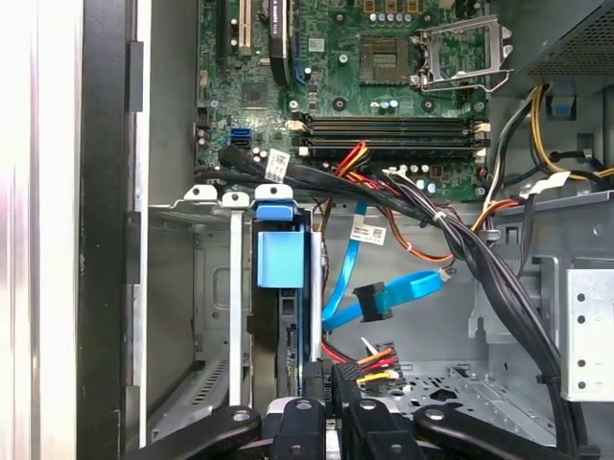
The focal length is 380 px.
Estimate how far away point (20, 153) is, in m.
0.338
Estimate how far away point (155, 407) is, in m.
0.217
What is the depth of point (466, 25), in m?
0.307
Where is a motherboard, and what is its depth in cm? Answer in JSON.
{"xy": [305, 79], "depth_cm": 31.9}
